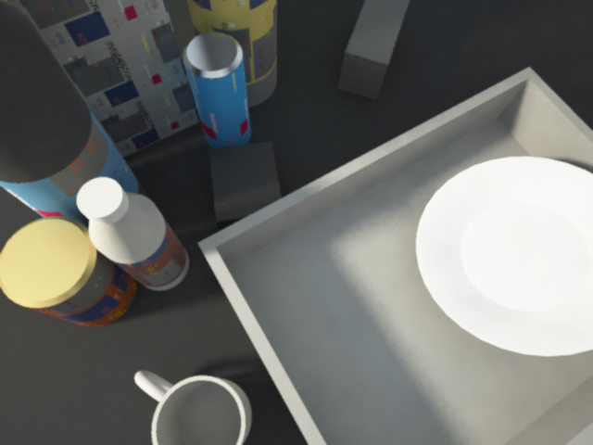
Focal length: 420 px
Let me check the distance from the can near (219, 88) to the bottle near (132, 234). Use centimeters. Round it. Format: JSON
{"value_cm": 16}
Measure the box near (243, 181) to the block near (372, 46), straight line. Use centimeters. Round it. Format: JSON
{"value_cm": 21}
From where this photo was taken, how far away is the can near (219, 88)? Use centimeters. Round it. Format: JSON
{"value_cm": 38}
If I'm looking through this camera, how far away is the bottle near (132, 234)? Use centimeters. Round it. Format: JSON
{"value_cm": 31}
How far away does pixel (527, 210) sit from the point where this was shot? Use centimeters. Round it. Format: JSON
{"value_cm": 43}
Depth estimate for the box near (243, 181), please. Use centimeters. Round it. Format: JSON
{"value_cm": 44}
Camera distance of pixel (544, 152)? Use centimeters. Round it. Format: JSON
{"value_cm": 48}
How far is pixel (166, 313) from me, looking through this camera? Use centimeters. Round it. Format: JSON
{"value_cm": 42}
